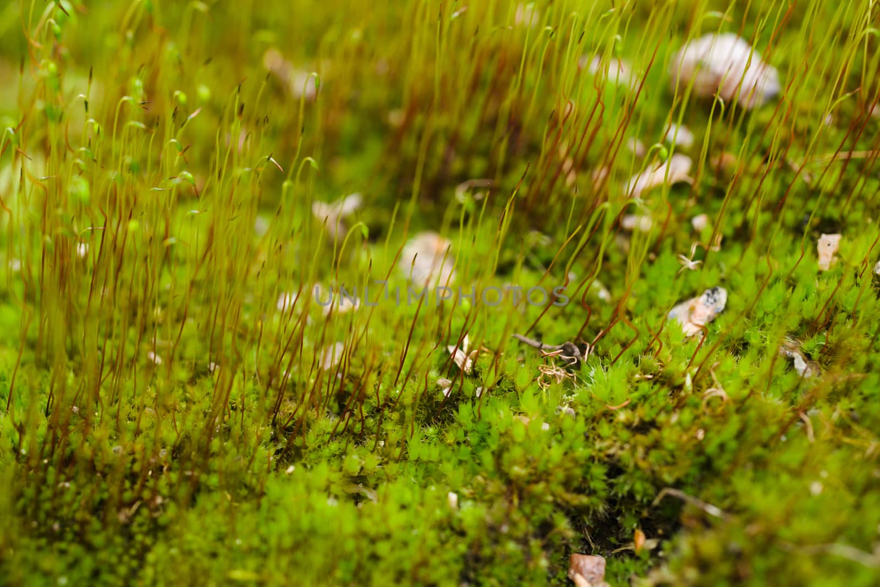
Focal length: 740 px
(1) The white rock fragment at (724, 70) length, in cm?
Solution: 1.5 cm
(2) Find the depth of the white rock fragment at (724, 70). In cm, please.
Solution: 10.1 cm
